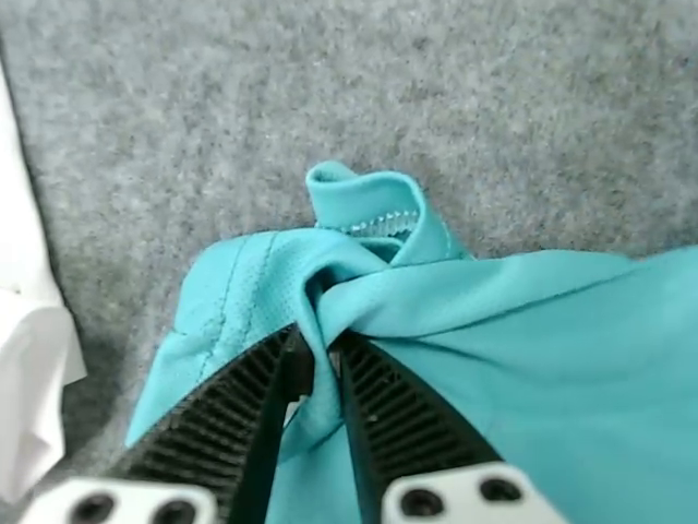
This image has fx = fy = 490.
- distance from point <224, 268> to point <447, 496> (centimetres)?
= 7.8
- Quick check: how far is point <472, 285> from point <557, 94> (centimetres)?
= 5.8
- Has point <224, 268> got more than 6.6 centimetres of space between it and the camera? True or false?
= true
